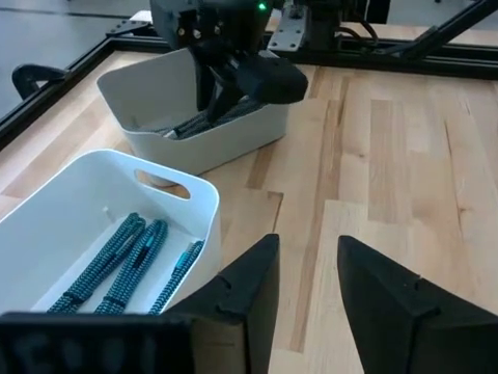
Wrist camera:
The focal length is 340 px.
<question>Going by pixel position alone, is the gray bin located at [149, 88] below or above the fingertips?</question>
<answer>The gray bin located at [149, 88] appears above the fingertips in the frame.</answer>
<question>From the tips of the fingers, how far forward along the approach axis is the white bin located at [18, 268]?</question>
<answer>4.9 inches or so.</answer>
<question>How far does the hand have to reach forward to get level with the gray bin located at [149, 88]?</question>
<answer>About 13.5 inches, forward only.</answer>
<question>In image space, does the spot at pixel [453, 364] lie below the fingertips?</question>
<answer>Yes.</answer>
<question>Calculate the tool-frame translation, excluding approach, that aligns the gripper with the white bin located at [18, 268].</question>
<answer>Go 8.2 inches left and 3.5 inches down.</answer>
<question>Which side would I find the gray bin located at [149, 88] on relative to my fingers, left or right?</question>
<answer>I'm going with left.</answer>
